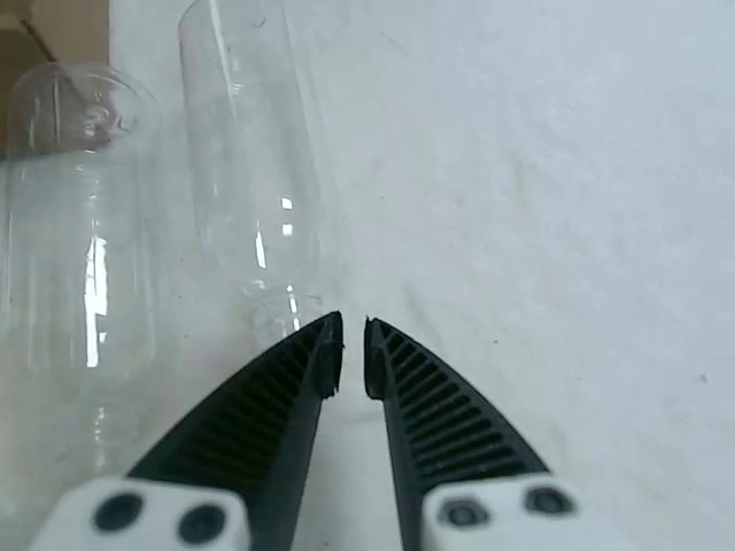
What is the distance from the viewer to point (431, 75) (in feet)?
0.757

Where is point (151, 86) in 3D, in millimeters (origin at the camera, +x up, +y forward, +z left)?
(80, 221, 97)

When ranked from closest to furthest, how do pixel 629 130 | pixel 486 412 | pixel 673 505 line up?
pixel 486 412
pixel 673 505
pixel 629 130

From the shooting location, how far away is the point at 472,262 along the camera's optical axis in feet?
0.617

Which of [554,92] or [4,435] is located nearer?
[4,435]

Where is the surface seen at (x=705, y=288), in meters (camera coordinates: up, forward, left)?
(-0.005, 0.187, -0.118)

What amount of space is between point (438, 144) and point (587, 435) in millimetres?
123

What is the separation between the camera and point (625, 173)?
209 mm

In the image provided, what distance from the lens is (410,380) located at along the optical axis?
0.111 m

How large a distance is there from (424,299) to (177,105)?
0.436 feet

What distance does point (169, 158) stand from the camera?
20.6cm

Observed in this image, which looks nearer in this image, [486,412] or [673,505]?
[486,412]

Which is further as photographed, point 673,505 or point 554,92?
point 554,92

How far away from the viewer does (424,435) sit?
96 millimetres

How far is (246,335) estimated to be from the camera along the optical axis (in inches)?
6.90

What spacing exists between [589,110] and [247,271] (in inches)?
6.28

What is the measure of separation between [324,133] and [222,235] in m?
0.061

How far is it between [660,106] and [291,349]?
7.89 inches

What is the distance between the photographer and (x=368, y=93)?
0.735ft

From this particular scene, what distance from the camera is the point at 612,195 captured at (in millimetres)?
204

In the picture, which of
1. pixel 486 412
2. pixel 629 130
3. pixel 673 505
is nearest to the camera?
pixel 486 412

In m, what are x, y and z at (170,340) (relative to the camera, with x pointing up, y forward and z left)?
(-0.022, 0.174, 0.070)

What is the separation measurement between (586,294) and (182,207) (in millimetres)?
152
